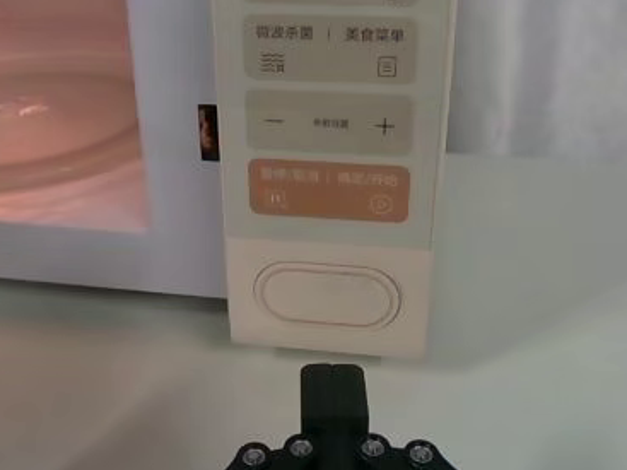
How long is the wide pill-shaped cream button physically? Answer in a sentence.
Lengthwise, the wide pill-shaped cream button comes in at around 0.058 metres.
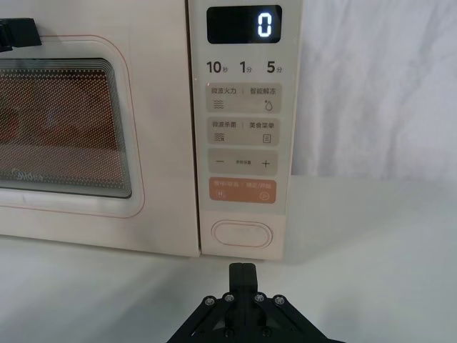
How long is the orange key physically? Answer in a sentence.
Lengthwise, the orange key comes in at around 0.058 metres.
